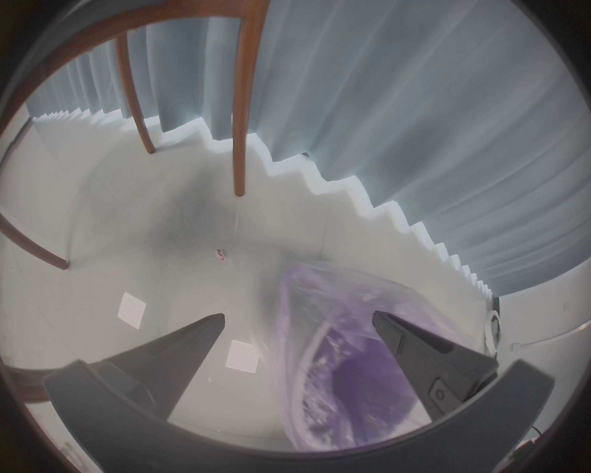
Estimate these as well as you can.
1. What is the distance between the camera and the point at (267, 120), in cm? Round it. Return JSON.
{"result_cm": 40}
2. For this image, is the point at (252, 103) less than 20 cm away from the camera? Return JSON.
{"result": false}
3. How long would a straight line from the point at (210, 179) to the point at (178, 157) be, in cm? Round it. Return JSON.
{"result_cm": 15}
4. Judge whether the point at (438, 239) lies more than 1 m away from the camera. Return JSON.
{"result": false}
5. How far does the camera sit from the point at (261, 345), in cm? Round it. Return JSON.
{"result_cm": 30}
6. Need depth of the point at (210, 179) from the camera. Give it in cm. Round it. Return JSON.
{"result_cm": 41}
